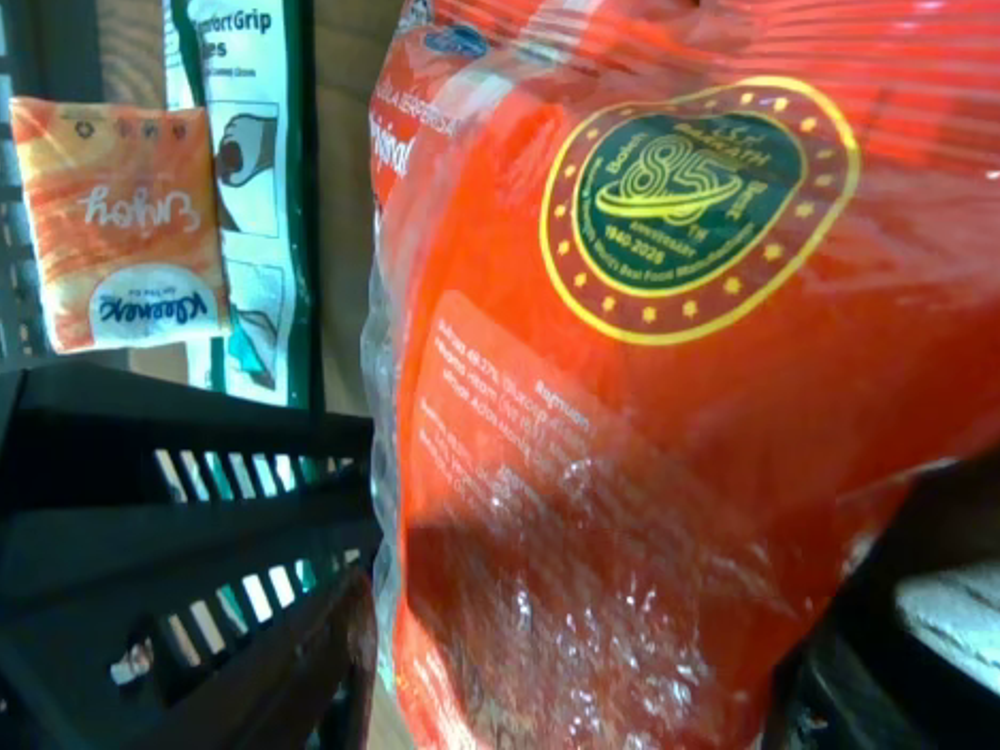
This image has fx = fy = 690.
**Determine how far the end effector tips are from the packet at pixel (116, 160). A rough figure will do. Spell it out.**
one hundred ninety-five millimetres

